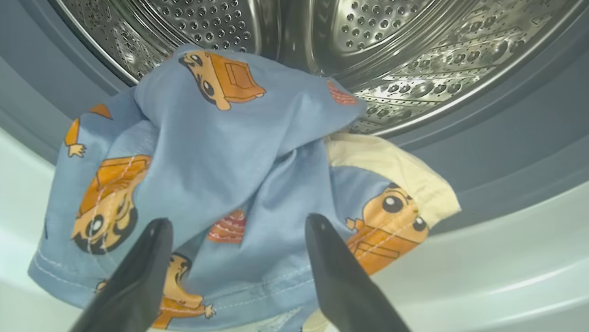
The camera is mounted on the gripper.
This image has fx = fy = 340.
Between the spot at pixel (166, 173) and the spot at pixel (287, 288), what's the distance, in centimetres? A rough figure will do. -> 7 cm.
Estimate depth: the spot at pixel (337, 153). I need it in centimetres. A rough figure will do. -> 17 cm.
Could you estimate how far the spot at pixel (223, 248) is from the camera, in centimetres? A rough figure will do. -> 14 cm.
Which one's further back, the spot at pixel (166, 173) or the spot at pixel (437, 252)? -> The spot at pixel (437, 252).
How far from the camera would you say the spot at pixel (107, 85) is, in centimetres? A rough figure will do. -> 17 cm.
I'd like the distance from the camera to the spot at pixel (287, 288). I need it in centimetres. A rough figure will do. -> 15 cm.
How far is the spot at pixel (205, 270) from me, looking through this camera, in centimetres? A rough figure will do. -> 14 cm.
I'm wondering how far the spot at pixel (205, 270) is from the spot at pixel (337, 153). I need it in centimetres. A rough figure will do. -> 8 cm.
